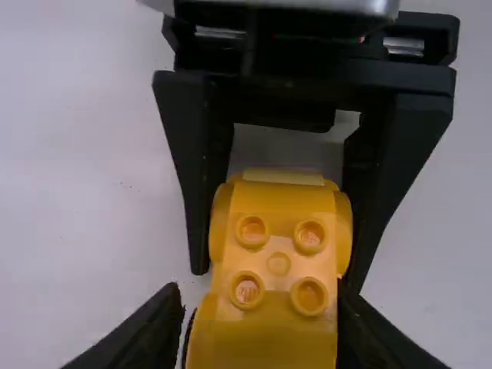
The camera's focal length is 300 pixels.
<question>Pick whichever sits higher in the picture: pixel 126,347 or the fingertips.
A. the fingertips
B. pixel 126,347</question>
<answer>A. the fingertips</answer>
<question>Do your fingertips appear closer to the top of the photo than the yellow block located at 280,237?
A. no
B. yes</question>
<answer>A. no</answer>
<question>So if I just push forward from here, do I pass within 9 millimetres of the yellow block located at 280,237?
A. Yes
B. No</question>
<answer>B. No</answer>
